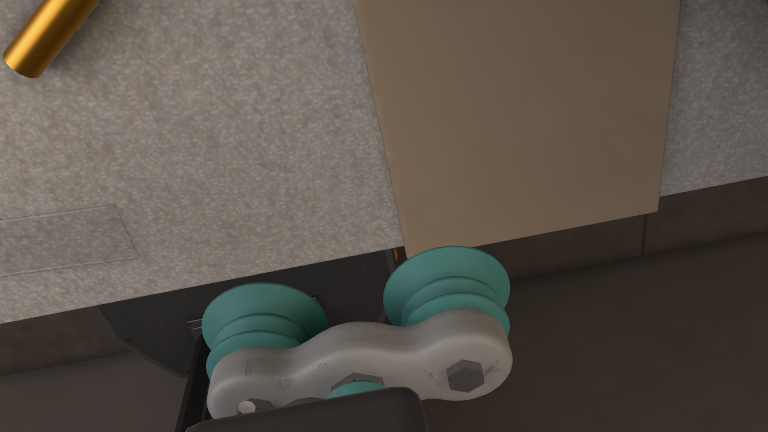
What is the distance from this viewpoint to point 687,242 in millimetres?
1404

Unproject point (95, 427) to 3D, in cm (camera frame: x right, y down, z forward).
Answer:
(-64.2, 47.1, 130.2)

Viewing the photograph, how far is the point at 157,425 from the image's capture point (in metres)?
1.27

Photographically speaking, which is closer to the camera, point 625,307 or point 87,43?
point 87,43

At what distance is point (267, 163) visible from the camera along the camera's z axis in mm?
369

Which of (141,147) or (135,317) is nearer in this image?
(141,147)

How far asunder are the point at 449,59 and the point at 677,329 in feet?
3.65

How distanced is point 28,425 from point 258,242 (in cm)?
127.6

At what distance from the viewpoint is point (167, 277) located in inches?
16.37

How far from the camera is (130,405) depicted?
1.33 metres

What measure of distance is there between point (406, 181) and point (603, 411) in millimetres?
918

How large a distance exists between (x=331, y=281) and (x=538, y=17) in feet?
2.57

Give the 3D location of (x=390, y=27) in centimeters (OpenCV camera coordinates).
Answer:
(0.4, -10.4, 32.2)

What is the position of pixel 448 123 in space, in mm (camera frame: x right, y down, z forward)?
(40, -57, 359)

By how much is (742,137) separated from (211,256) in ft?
1.20

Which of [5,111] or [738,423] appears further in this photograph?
[738,423]

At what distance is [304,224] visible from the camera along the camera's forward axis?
398mm

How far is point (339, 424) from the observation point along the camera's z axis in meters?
0.07

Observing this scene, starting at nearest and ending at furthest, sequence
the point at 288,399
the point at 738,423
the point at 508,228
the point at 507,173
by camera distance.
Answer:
1. the point at 288,399
2. the point at 507,173
3. the point at 508,228
4. the point at 738,423

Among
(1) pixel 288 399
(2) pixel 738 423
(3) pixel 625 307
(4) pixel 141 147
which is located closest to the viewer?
(1) pixel 288 399

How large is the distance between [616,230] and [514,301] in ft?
0.95

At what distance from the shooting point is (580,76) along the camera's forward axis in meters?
0.35

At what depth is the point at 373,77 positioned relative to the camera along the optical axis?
1.109 ft
